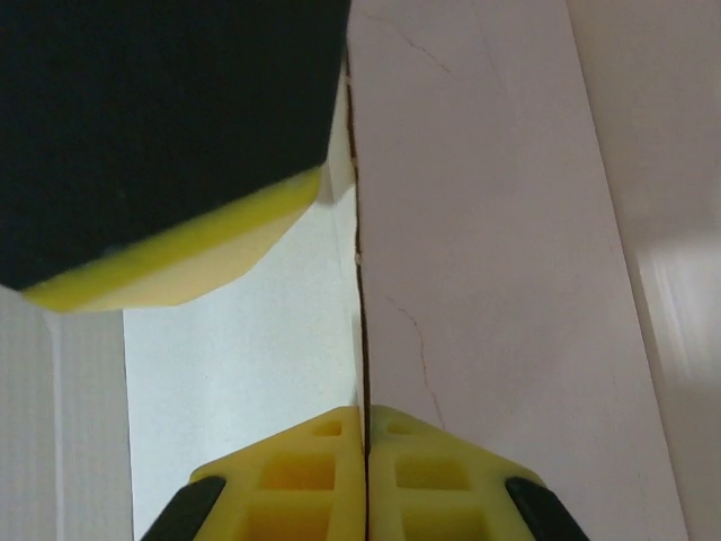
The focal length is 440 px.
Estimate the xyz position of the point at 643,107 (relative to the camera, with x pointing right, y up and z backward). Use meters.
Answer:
(0.313, 0.178, -0.480)

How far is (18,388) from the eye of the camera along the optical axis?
16.2 cm

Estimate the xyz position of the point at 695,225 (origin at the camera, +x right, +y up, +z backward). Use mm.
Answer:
(338, 45, -439)

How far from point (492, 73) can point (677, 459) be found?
1.388 ft

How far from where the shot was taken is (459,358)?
0.290 m

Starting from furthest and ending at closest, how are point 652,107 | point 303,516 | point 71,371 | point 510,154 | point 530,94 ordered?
point 652,107
point 530,94
point 510,154
point 71,371
point 303,516

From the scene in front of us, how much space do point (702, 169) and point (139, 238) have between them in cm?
54.1

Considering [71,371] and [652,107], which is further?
[652,107]

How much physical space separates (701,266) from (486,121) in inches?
10.64

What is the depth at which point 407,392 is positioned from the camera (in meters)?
0.261

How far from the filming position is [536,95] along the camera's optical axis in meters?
0.426

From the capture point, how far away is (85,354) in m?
0.176

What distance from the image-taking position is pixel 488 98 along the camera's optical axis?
14.84 inches

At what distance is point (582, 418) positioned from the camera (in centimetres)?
35.2

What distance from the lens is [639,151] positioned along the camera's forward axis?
0.482 m

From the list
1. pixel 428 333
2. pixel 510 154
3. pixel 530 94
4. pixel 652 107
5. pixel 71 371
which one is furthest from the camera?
pixel 652 107

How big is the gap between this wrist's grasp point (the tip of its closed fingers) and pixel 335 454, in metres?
0.023

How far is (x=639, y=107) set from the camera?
19.02 inches

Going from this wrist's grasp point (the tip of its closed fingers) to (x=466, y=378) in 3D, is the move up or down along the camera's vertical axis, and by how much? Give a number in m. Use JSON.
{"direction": "down", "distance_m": 0.037}

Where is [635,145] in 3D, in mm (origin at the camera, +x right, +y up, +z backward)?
(307, 138, -485)

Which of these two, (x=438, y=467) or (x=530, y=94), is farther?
(x=530, y=94)

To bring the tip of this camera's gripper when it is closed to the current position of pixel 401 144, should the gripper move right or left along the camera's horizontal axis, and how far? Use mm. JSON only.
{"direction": "right", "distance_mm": 28}

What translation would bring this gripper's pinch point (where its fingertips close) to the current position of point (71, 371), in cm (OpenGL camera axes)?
(-11.4, -0.6, -7.8)

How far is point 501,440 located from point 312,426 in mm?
253

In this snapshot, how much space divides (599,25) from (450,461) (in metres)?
0.616

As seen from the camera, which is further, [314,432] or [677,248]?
[677,248]
